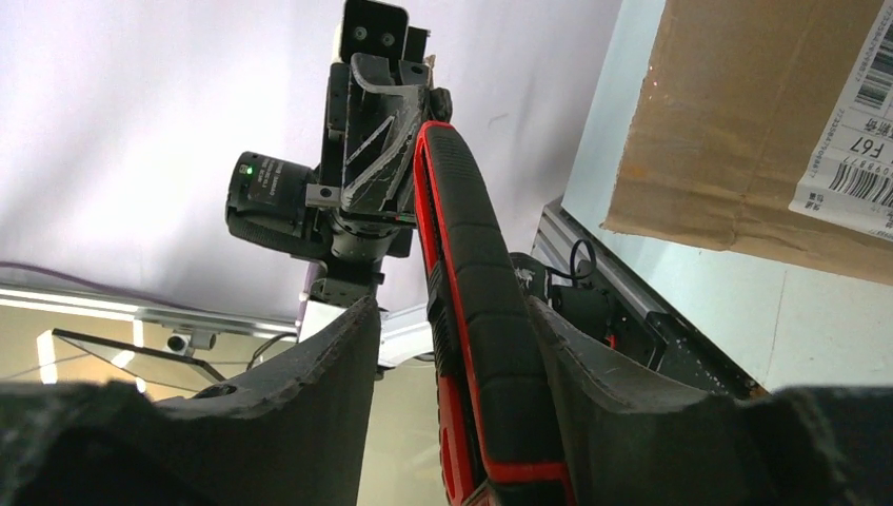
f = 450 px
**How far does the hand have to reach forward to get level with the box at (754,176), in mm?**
50 mm forward.

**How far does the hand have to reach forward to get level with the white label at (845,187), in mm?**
48 mm forward.

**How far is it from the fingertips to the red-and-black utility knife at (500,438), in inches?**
The red-and-black utility knife at (500,438) is 2.4 in away.

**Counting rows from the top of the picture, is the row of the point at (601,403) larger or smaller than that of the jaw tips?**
The row number is larger for the point at (601,403).

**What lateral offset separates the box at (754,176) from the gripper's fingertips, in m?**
For the box at (754,176): 0.117 m to the right.

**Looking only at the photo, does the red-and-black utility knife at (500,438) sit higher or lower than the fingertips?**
In the photo, the red-and-black utility knife at (500,438) appears lower than the fingertips.

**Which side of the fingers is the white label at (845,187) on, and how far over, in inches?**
6.0 in to the right, more or less.

